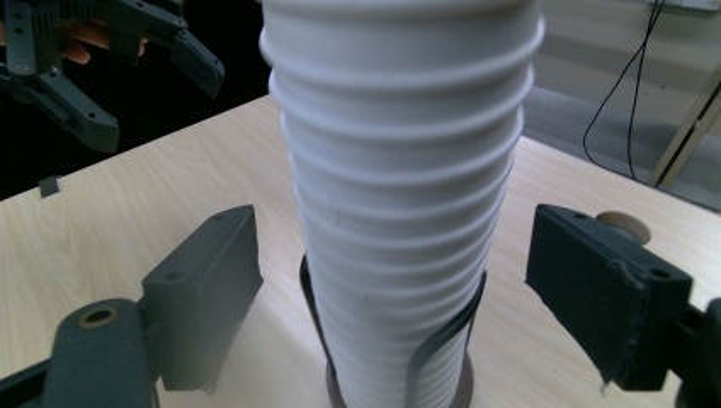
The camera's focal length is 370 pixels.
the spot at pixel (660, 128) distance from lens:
49.7 in
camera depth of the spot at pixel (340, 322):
7.0 in
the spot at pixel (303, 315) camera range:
12.8 in
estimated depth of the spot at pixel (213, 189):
18.3 in
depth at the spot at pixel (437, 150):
4.3 in
